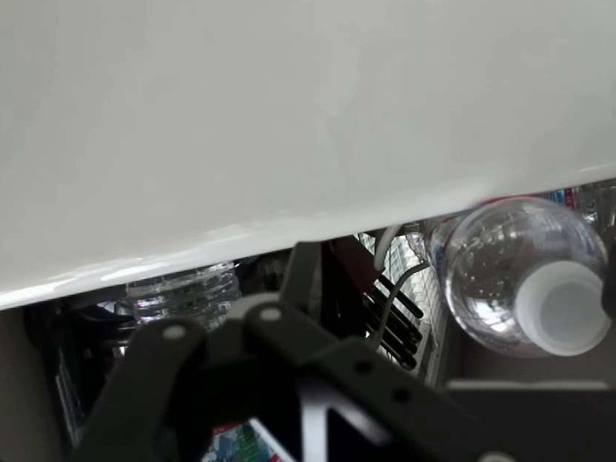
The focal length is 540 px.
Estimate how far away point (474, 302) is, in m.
0.202
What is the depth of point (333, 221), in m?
0.225
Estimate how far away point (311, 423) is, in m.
0.098
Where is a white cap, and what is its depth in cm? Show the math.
Location: (563, 322)
Endpoints: (551, 263), (570, 355)
Span in pixels = √((570 - 551)² + (355 - 263)²) = 94 px
Physical span ≈ 2.9 cm
Distance = focal length · physical span / span in pixels = 540 · 2.9 / 94 = 16.7 cm
